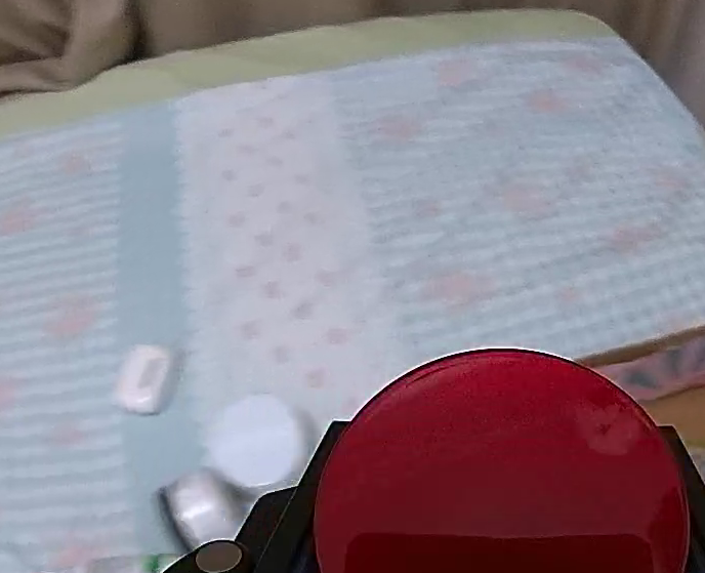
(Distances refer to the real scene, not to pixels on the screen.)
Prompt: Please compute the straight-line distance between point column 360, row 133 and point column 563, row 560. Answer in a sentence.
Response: The distance from point column 360, row 133 to point column 563, row 560 is 64.5 cm.

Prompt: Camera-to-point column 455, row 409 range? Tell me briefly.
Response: Point column 455, row 409 sits 9.1 cm from the camera.

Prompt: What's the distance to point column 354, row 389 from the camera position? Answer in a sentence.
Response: Looking through the camera, point column 354, row 389 is about 53.3 cm away.

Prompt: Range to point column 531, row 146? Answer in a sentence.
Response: In this image, the depth of point column 531, row 146 is roughly 68.0 cm.

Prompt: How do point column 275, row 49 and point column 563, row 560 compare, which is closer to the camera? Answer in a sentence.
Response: Looking at point column 275, row 49 and point column 563, row 560, what sits nearer the lens is point column 563, row 560.

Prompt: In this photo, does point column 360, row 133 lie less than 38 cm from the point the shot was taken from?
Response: no

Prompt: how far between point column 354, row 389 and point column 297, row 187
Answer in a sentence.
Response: The 3D distance between point column 354, row 389 and point column 297, row 187 comes to 23.3 cm.

